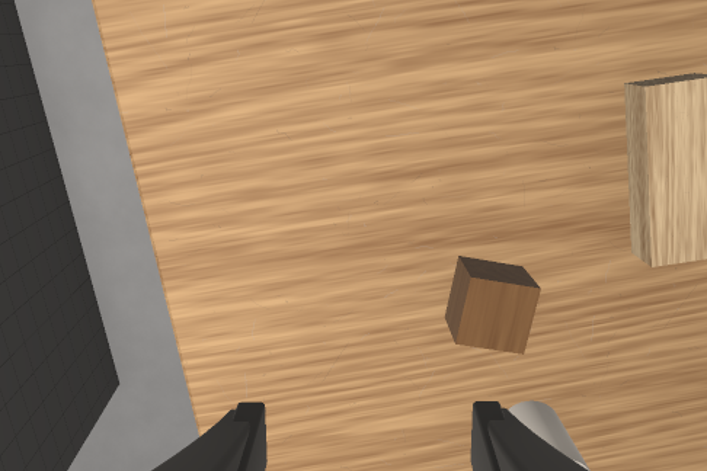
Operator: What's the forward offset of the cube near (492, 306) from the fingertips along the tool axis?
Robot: approximately 8.0 in
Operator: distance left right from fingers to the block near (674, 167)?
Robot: right by 6.0 in
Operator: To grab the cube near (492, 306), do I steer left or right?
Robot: right
